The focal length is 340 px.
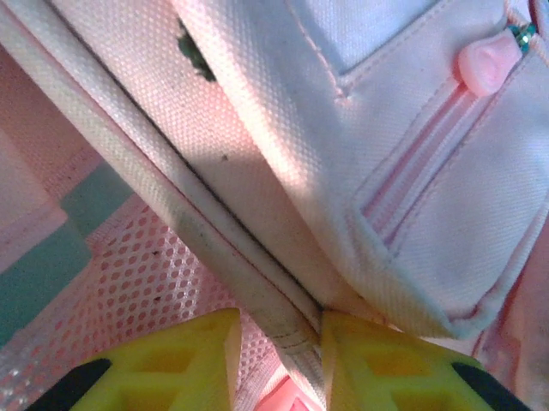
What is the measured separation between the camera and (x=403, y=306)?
0.248ft

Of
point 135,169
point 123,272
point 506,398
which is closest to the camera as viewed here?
point 506,398

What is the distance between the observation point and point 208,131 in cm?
7.2

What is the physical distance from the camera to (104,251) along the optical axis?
0.096 m

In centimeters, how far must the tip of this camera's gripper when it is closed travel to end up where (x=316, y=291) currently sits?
1.7

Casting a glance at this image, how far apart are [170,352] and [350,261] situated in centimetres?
4.3

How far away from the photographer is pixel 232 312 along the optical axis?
0.086 metres

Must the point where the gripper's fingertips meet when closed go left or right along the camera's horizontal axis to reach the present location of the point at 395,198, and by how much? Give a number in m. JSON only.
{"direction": "right", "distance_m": 0.029}

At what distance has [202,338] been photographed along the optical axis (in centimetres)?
7.2

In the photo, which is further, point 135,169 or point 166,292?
point 166,292

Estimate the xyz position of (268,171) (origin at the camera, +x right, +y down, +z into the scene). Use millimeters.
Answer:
(-1, -7, 74)

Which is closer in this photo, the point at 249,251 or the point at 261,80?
the point at 261,80

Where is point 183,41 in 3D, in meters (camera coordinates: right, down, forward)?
(-0.017, -0.031, 0.063)

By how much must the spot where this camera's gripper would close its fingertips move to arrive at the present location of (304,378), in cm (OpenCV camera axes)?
(0.8, 1.6, 0.4)

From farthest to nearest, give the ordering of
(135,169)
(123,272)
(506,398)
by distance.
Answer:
(123,272), (135,169), (506,398)

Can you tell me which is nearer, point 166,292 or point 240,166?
point 240,166

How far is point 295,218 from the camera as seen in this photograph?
78 mm

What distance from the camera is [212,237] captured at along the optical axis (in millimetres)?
79

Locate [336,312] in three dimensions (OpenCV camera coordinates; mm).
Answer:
(16, 27, 85)

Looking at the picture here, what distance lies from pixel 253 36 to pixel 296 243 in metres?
0.046

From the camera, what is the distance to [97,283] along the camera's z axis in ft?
0.308

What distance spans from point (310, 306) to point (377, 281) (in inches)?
0.84

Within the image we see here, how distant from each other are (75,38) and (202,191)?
0.039 metres

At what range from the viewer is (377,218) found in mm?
79

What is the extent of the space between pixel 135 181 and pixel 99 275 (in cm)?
3.7

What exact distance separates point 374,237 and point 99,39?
0.228ft
